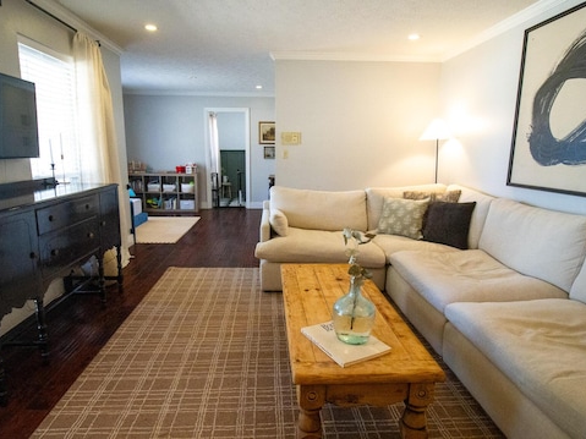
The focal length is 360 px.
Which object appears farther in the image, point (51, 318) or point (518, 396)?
point (51, 318)

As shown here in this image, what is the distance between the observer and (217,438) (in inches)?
63.7

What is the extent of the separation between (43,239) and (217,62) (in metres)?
3.52

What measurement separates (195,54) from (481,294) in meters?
4.00

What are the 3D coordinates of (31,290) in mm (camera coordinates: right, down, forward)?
(-1456, 394, 1998)

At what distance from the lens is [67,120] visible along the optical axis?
3350 mm

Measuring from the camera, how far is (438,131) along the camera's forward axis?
161 inches

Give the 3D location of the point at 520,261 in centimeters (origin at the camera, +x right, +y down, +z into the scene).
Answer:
(158, 29, 256)

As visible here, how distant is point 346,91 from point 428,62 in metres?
1.05

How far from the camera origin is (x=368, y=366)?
1427mm

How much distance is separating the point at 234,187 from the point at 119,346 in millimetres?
6563

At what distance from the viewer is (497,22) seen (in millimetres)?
3259

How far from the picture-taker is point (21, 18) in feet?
8.67

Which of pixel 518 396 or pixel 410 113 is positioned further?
pixel 410 113

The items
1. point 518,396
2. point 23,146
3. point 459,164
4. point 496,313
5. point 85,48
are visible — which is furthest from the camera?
point 459,164

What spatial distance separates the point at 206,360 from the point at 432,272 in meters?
1.60

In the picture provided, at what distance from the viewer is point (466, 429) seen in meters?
1.70

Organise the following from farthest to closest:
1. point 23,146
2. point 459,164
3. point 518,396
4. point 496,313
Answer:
point 459,164 > point 23,146 > point 496,313 > point 518,396

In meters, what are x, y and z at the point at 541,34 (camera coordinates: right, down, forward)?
(1.89, -1.41, 2.81)

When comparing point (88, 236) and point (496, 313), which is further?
point (88, 236)

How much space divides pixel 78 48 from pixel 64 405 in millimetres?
2984

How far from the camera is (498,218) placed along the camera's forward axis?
2908 millimetres

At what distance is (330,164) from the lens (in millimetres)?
4627
